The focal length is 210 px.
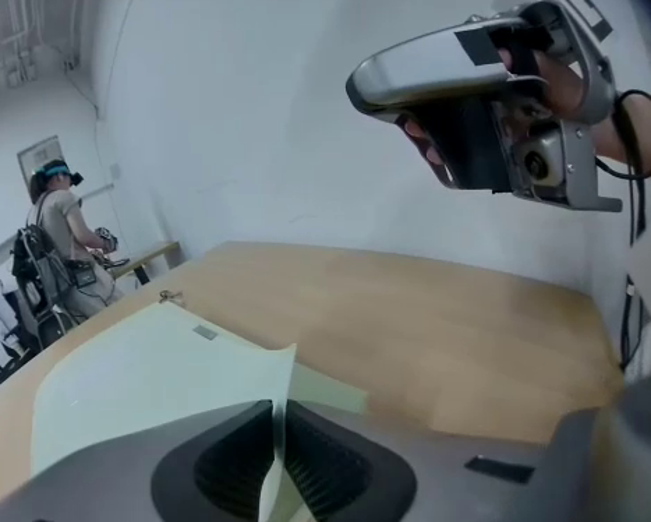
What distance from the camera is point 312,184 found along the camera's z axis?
52.4cm

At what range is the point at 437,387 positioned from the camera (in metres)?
0.193

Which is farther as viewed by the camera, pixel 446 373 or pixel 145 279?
pixel 145 279

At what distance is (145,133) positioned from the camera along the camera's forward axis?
877mm

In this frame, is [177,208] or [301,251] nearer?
[301,251]

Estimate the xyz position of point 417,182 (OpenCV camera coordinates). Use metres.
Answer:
(0.175, -0.149, 0.397)

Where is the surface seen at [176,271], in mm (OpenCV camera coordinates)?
(-494, 21, 594)

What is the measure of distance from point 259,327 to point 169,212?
128.4 cm

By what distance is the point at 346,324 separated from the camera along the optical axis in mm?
295

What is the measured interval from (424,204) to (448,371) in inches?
11.88

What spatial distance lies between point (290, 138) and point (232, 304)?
0.421m

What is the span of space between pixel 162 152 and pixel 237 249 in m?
0.791

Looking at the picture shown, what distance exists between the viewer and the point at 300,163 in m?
0.517

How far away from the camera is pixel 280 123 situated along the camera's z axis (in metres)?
0.490

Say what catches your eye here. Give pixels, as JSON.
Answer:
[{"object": "folder", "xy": [140, 373]}]

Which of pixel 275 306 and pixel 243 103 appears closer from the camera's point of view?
pixel 275 306

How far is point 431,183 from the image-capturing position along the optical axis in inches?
15.13

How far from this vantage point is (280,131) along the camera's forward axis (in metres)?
0.502
